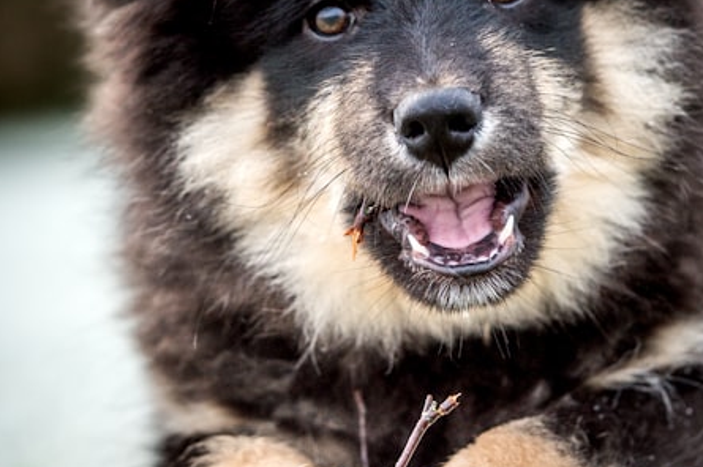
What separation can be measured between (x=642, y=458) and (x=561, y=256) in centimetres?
47

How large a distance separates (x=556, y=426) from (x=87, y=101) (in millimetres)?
1587

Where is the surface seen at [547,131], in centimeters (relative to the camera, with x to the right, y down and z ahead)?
(40, -21, 265)

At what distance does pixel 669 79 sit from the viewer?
278 cm

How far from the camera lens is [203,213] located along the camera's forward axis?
2.87m

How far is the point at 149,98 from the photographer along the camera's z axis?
2914 millimetres

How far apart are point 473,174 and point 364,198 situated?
25 centimetres

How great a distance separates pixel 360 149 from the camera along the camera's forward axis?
2.64m

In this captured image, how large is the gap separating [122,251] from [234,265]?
431mm

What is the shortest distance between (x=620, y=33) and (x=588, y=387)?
0.76 m

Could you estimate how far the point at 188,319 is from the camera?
2.93 m

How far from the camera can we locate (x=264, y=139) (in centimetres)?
279

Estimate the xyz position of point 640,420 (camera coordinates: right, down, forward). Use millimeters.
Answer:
(572, 370, 2573)

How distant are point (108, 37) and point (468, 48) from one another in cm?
92

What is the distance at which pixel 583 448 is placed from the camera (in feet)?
8.16

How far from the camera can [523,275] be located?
2.64 m

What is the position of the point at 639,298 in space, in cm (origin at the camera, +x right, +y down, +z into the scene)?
(61, 14, 276)

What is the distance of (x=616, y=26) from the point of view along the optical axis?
2773mm
